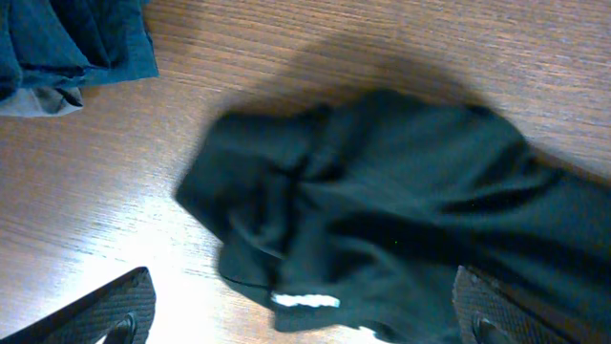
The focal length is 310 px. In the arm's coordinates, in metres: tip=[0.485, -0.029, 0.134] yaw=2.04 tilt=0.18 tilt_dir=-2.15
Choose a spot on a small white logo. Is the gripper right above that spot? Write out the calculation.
Small white logo: at (287, 300)
Where the gripper would land: (322, 168)
Offset right in the picture ≈ -0.025 m
Offset up in the picture ≈ -0.113 m
Picture right, in the arm's axes = (cos(yaw), sin(yaw)) = (cos(2.04), sin(2.04)) = (-0.452, 0.892)
Picture up, in the arm's axes = (-sin(yaw), cos(yaw)) = (-0.892, -0.452)
Move = offset right × picture right + offset up × picture up = -0.025 × (-0.452, 0.892) + (-0.113) × (-0.892, -0.452) = (0.112, 0.029) m
Goal = tip + move = (0.485, -0.029) + (0.112, 0.029) = (0.597, 0.000) m
Length of the move = √(0.112² + 0.029²) = 0.116 m
Lined up (within 0.02 m)? 0.116 ≥ 0.02, so no
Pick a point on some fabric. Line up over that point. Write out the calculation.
Fabric: at (372, 192)
Where the gripper would land: (322, 168)
Offset right in the picture ≈ 0.035 m
Offset up in the picture ≈ -0.015 m
Picture right, in the arm's axes = (cos(yaw), sin(yaw)) = (cos(2.04), sin(2.04)) = (-0.452, 0.892)
Picture up, in the arm's axes = (-sin(yaw), cos(yaw)) = (-0.892, -0.452)
Move = offset right × picture right + offset up × picture up = 0.035 × (-0.452, 0.892) + (-0.015) × (-0.892, -0.452) = (-0.002, 0.038) m
Goal = tip + move = (0.485, -0.029) + (-0.002, 0.038) = (0.483, 0.009) m
Length of the move = √((-0.002)² + 0.038²) = 0.038 m
Lined up before the move (within 0.02 m)? 0.038 ≥ 0.02, so no
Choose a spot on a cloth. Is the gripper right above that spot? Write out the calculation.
Cloth: at (74, 43)
Where the gripper would land: (322, 168)
Offset right in the picture ≈ -0.133 m
Offset up in the picture ≈ 0.076 m
Picture right, in the arm's axes = (cos(yaw), sin(yaw)) = (cos(2.04), sin(2.04)) = (-0.452, 0.892)
Picture up, in the arm's axes = (-sin(yaw), cos(yaw)) = (-0.892, -0.452)
Move = offset right × picture right + offset up × picture up = -0.133 × (-0.452, 0.892) + 0.076 × (-0.892, -0.452) = (-0.008, -0.153) m
Goal = tip + move = (0.485, -0.029) + (-0.008, -0.153) = (0.477, -0.182) m
Length of the move = √((-0.008)² + (-0.153)²) = 0.153 m
Lined up (within 0.02 m)? 0.153 ≥ 0.02, so no
